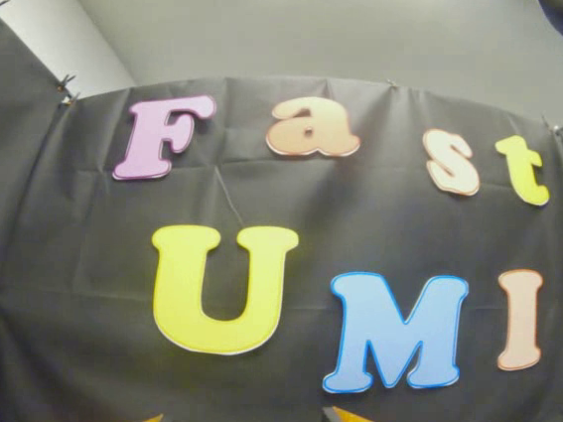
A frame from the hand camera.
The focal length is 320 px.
Estimate the distance that separates point (x=238, y=198) and point (x=318, y=259). Measure in m.
Answer:
The distance is about 0.269 meters.
Which sits in front relative to the camera, point (x=464, y=132) or point (x=318, y=259)?
Answer:
Closer: point (x=318, y=259)
From the viewpoint of this shot, is point (x=482, y=190) under 0.5 meters away? Return a boolean.
Answer:
False
Determine whether point (x=279, y=171) is located at a distance greater than 2 meters from the camera. Return a boolean.
Answer:
False
